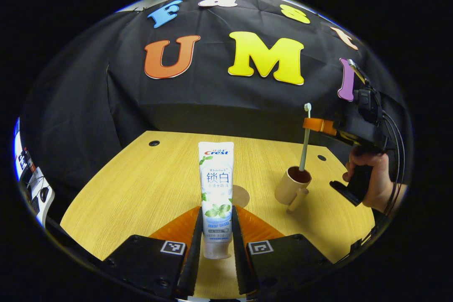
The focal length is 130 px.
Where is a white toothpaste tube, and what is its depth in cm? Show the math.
Location: (217, 180)
Endpoints: (201, 200), (232, 200)
Size in the image = 232 − 201 = 31 px
Physical size ≈ 2.9 cm
Depth = focal length × physical size ÷ size in the image = 130 × 2.9 ÷ 31 = 12.2 cm
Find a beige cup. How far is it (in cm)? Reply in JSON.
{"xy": [292, 185], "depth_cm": 25.8}
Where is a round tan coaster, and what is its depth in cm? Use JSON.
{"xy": [242, 195], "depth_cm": 31.8}
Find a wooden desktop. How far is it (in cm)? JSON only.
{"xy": [140, 188], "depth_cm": 30.4}
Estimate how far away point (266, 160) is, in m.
0.463
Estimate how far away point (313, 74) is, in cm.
38.7
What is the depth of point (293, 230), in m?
0.219
